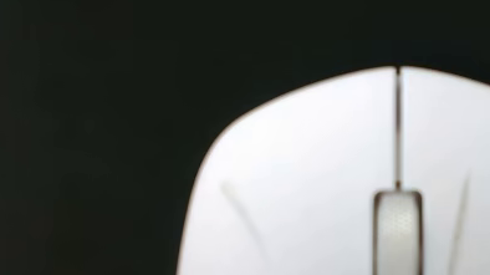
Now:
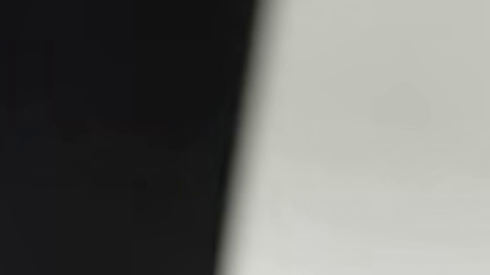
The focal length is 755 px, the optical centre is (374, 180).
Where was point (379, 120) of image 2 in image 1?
out of view
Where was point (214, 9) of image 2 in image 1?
out of view
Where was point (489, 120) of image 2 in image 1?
out of view
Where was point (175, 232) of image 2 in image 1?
out of view
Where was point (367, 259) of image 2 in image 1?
out of view
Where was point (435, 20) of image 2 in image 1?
out of view
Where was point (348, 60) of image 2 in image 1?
out of view
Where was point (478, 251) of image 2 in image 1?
out of view
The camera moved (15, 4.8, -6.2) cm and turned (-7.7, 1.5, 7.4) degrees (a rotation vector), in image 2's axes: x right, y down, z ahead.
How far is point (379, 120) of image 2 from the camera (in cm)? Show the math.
Match in image 1: out of view, so can't triangulate
Depth ≈ 22.1 cm
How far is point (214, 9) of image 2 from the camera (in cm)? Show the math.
Match in image 1: out of view, so can't triangulate
Depth ≈ 21.0 cm
